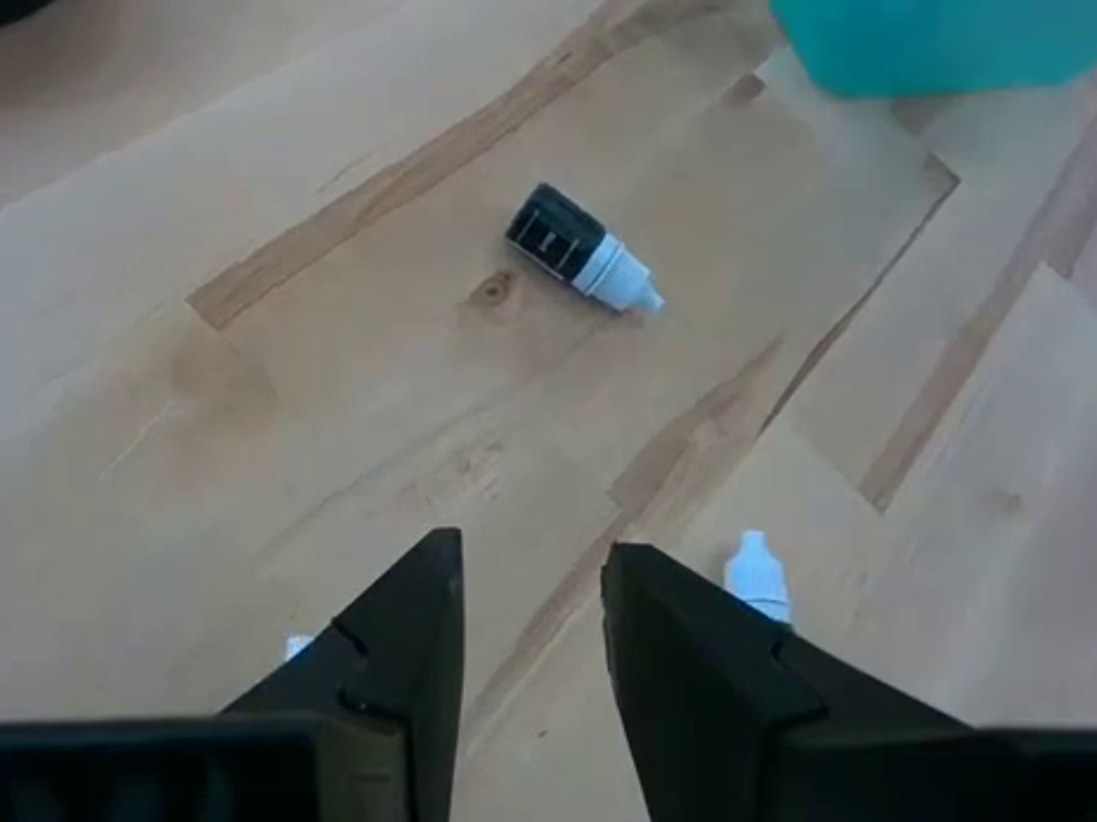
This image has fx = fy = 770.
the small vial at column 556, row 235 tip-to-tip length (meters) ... 0.051
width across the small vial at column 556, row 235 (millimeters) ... 17
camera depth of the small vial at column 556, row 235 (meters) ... 0.213
